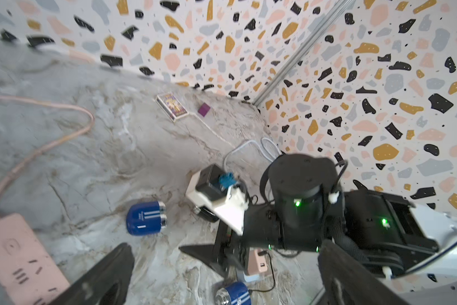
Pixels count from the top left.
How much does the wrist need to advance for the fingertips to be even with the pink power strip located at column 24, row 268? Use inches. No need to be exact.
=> The pink power strip located at column 24, row 268: 3 inches.
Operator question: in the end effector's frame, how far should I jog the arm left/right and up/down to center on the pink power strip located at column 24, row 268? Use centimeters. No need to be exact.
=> You'd move 25 centimeters to the left and 14 centimeters down.
